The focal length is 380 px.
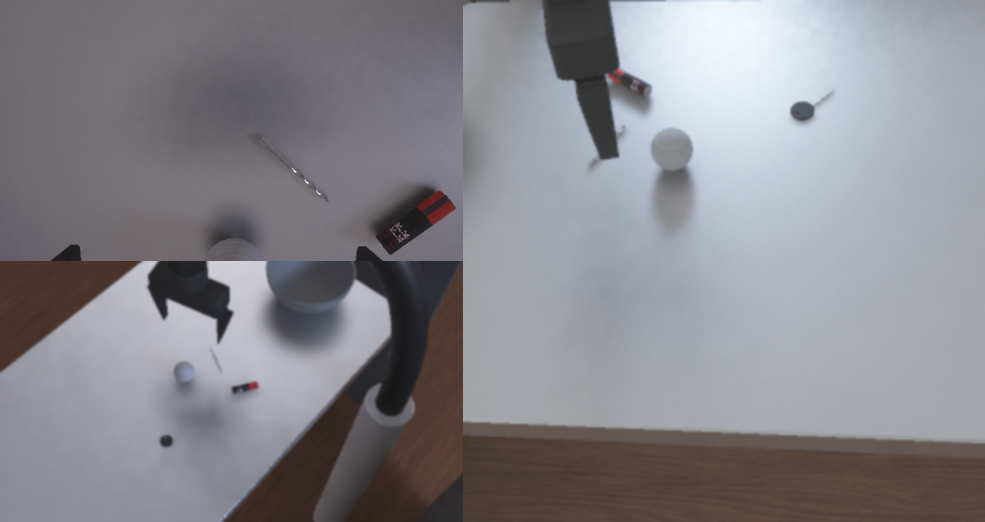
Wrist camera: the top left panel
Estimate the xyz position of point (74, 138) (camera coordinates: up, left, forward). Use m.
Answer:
(-0.005, 0.094, 0.231)

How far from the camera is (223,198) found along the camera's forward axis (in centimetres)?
24.1

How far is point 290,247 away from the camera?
9.81 inches

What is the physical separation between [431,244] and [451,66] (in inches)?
4.64

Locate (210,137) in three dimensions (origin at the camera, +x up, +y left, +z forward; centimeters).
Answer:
(-0.4, 1.3, 23.0)

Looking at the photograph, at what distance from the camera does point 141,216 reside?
0.24 m

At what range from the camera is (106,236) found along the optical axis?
247 mm

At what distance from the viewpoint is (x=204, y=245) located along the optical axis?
249mm

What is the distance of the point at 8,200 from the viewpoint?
24.1 cm

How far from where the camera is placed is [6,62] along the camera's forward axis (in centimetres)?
21.9

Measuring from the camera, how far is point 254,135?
23.0 centimetres

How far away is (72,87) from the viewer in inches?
8.78

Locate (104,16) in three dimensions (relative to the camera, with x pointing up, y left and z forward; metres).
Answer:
(0.064, 0.071, 0.213)
